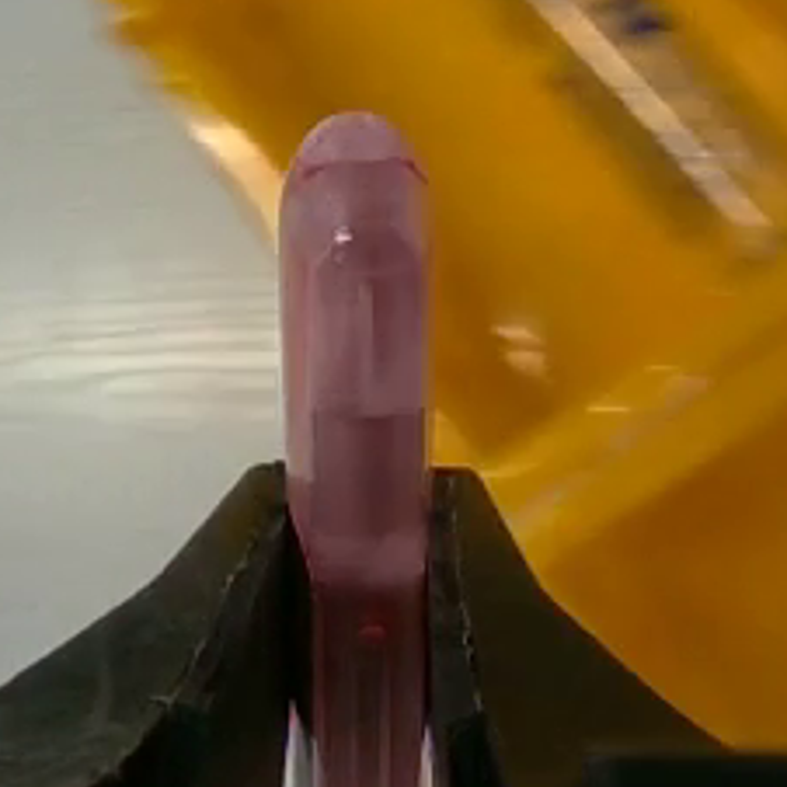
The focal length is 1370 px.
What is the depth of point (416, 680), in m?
0.125
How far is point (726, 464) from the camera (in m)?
0.316
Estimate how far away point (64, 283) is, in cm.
36.4
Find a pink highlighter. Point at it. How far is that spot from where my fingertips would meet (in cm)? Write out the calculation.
Where the fingertips would meet: at (363, 504), depth ≈ 14.9 cm
Pink highlighter: at (353, 207), depth ≈ 11.0 cm
Forward = object depth - fingertip depth = 11.0 - 14.9 = -3.9 cm
Right of the fingertips ≈ 0.1 cm
Down from the fingertips ≈ -2.9 cm
Distance = √(forward² + right² + down²) = √((-3.9)² + 0.1² + (-2.9)²) = 4.9 cm
